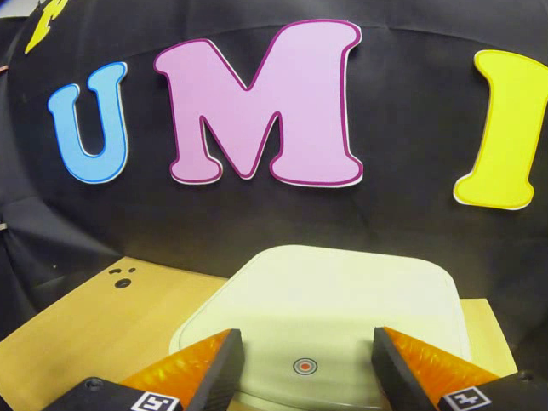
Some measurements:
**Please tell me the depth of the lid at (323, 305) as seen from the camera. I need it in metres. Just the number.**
0.194

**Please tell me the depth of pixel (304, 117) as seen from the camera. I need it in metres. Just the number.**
0.389

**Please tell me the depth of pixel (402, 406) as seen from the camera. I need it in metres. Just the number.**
0.073

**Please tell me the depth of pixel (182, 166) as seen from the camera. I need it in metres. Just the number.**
0.503

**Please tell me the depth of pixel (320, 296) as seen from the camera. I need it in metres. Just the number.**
0.208

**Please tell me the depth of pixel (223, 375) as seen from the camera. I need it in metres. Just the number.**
0.100

